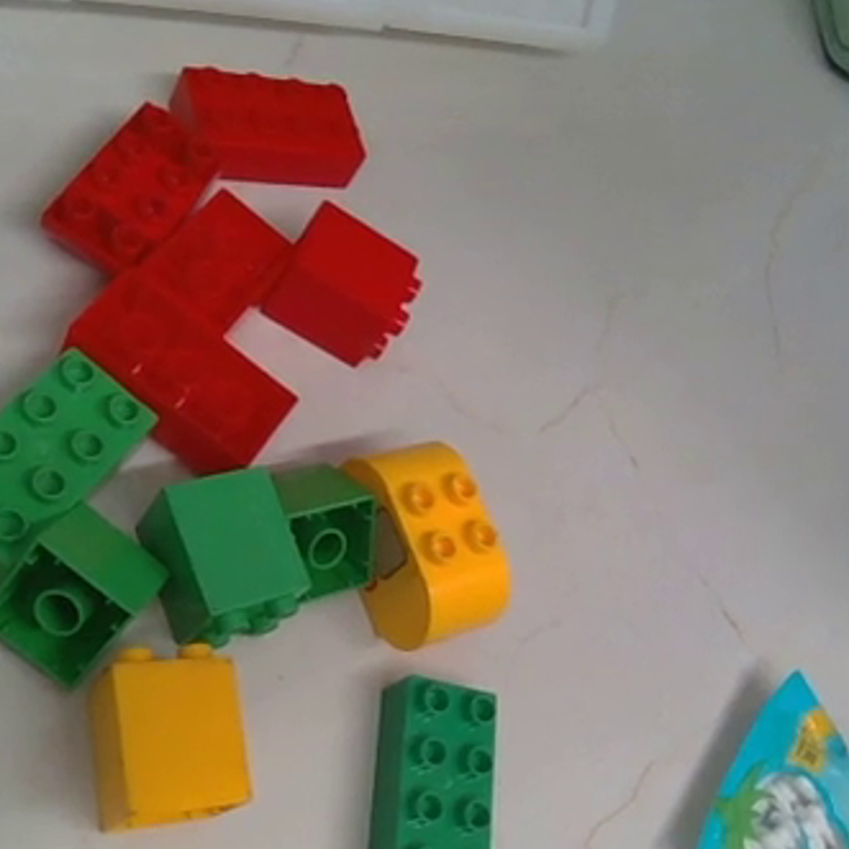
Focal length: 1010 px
If someone looks at this photo as it is, which side, right or left, should they search for the yellow-orange block at x=168, y=739?
Answer:
Left
Suppose the flat green brick at x=429, y=783 is moved to where the red bricks now sits. Which way does it go in the image, right or left?
Answer:
Left
In the camera image, is it false that the red bricks isn't on the flat green brick at x=429, y=783's left?
Answer:
Yes
If a scanner read this picture from top to bottom, which of the yellow-orange block at x=168, y=739 or the red bricks would get scanned last?
Answer:
The yellow-orange block
After turning the picture upside down, would the yellow-orange block at x=168, y=739 end up nearer the bottom edge than the red bricks?
Answer:
No
Swinging the camera left or right would put the yellow-orange block at x=168, y=739 farther from the centre of view. Which is it?
Answer:
Right
